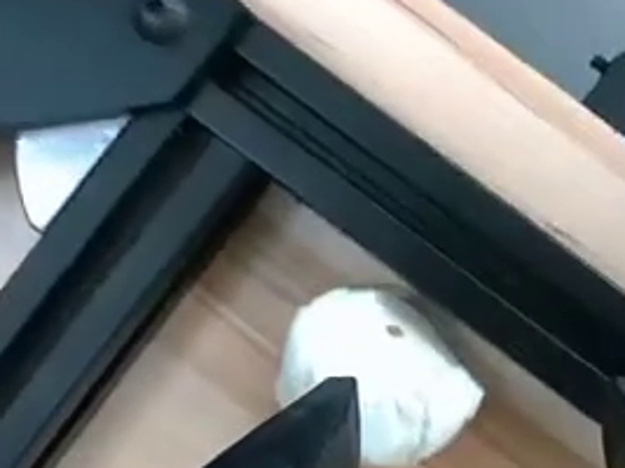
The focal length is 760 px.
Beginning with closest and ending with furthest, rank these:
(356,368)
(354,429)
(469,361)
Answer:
(354,429)
(356,368)
(469,361)

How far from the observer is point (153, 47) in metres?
0.13

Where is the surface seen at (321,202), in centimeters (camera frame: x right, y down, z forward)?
(0.2, -0.5, 12.5)

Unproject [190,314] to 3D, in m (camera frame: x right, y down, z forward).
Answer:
(-0.022, 0.015, 0.147)

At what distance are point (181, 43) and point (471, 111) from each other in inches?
2.07

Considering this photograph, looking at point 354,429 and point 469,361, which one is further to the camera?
point 469,361

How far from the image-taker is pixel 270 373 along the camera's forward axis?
14.3cm

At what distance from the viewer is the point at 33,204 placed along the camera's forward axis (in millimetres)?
133

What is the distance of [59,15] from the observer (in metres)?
0.13

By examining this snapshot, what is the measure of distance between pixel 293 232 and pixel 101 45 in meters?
0.04

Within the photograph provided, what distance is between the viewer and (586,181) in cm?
13.7

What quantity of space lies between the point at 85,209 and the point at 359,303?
0.05 meters

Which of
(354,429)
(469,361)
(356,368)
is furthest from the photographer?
(469,361)

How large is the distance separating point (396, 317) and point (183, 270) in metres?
0.04

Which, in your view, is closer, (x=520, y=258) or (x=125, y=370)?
(x=520, y=258)

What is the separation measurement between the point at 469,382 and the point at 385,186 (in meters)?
0.04

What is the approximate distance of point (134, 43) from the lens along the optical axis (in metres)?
0.13

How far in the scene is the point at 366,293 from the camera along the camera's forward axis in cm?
12.5

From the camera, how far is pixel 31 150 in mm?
134

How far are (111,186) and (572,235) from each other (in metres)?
0.08

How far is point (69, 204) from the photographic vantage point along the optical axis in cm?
13.1

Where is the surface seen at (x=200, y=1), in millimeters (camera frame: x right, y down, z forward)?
(-17, -37, 128)

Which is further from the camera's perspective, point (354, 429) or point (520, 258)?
point (520, 258)
